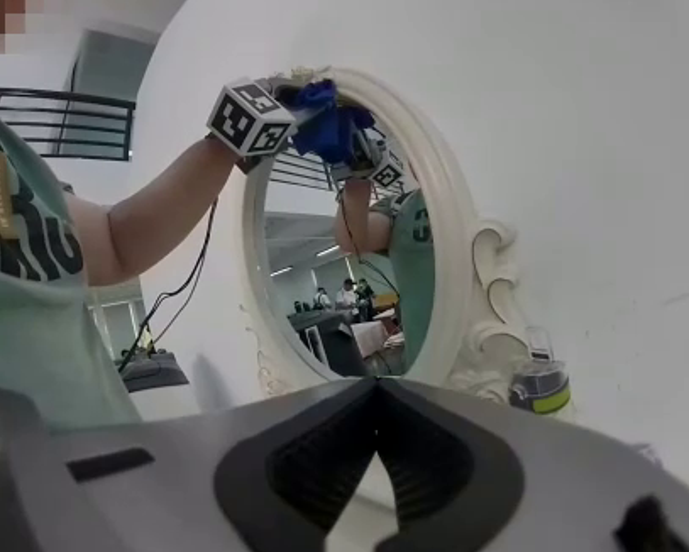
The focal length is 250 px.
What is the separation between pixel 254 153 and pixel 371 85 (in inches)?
8.08

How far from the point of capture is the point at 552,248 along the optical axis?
24.7 cm

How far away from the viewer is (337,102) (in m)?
0.382

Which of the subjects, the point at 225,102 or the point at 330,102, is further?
the point at 330,102

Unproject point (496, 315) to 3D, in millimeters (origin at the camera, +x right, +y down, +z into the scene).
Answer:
(184, 52, 279)

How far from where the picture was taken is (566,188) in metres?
0.223

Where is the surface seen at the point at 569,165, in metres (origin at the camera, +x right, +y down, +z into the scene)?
(0.261, -0.127, 0.214)

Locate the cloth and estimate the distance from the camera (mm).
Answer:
(332, 131), 401 mm

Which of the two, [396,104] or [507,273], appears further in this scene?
[396,104]

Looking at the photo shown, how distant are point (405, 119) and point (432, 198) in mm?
121

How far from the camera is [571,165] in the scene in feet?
0.699

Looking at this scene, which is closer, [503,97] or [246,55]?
[503,97]

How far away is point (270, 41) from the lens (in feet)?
1.571

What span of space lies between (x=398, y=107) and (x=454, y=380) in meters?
0.392

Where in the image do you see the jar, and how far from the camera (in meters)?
[540, 386], 0.177 meters

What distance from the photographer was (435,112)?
292mm

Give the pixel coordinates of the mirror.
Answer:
[339, 278]

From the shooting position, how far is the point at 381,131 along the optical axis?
1.214ft

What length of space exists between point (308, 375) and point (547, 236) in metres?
0.512

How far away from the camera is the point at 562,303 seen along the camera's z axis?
9.79 inches
